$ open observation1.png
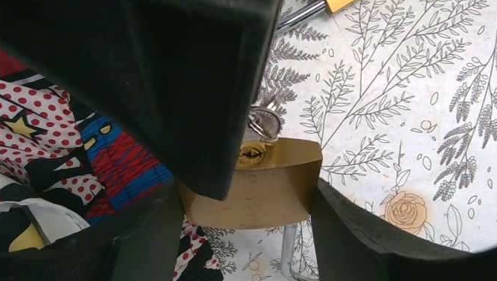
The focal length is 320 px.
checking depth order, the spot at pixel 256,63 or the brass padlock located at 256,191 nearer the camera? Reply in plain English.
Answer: Between the spot at pixel 256,63 and the brass padlock located at 256,191, the one more in the foreground is the spot at pixel 256,63.
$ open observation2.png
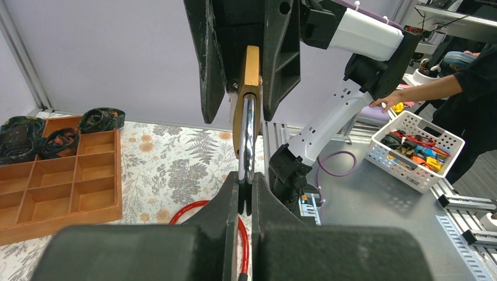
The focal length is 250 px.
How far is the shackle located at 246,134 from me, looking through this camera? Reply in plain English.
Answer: By my estimate, the shackle located at 246,134 is 13.8 cm from the camera.
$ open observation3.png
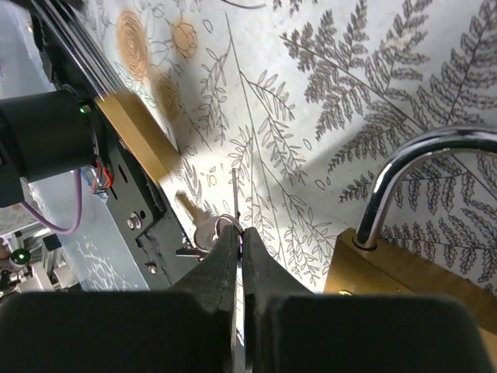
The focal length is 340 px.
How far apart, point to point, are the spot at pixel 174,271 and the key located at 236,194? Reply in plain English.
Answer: As the crow flies, the spot at pixel 174,271 to the key located at 236,194 is 12.4 cm.
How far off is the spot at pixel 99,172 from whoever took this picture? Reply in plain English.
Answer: From the lens, the spot at pixel 99,172 is about 28.4 cm away.
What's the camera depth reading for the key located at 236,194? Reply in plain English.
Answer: The z-distance from the camera to the key located at 236,194 is 17.8 cm.
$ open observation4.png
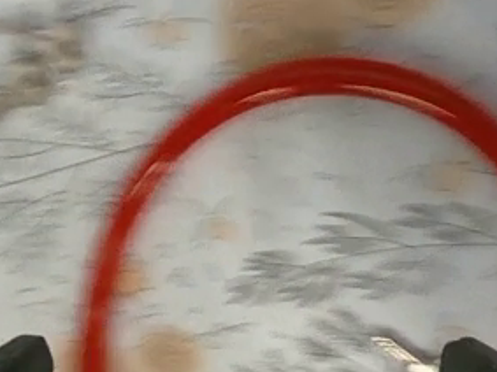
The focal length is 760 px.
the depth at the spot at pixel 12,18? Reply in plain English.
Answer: The range from the camera to the spot at pixel 12,18 is 30.9 cm.
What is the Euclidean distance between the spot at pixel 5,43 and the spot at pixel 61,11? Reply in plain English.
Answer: Measured point to point, the spot at pixel 5,43 and the spot at pixel 61,11 are 3.0 cm apart.
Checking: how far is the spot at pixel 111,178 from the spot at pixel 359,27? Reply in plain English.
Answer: The spot at pixel 111,178 and the spot at pixel 359,27 are 11.5 cm apart.
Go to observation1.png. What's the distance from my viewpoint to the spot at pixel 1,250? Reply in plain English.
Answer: The range from the camera to the spot at pixel 1,250 is 15.6 cm.
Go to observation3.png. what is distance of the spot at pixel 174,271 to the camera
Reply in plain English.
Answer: From the lens, the spot at pixel 174,271 is about 27.0 cm away.
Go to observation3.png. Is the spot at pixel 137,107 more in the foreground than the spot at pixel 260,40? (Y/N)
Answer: N
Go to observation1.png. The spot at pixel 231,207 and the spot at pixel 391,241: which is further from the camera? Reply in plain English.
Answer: Ranking the spot at pixel 231,207 and the spot at pixel 391,241 by depth, the farther comes out as the spot at pixel 231,207.
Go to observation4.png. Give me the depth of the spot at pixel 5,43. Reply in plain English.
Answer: The picture puts the spot at pixel 5,43 at a depth of 31.2 cm.
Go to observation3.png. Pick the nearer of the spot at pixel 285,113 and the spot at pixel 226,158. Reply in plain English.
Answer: Comparing the spot at pixel 285,113 with the spot at pixel 226,158, the nearer to the camera is the spot at pixel 285,113.
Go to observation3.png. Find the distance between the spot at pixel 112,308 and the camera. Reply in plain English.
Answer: Relative to the camera, the spot at pixel 112,308 sits at a depth of 3.2 cm.
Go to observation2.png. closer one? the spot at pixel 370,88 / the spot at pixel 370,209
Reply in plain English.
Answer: Out of the spot at pixel 370,88 and the spot at pixel 370,209, closest to the camera is the spot at pixel 370,88.
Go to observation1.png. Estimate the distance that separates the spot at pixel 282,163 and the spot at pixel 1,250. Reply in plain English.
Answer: distance from the spot at pixel 282,163 to the spot at pixel 1,250 is roughly 14.5 cm
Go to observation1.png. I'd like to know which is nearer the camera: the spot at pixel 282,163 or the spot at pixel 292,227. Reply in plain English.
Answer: In the comparison between the spot at pixel 282,163 and the spot at pixel 292,227, the closer to the camera is the spot at pixel 282,163.
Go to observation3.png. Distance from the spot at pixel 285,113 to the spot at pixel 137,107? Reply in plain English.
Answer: A string stretched from the spot at pixel 137,107 to the spot at pixel 285,113 would measure 7.3 cm.
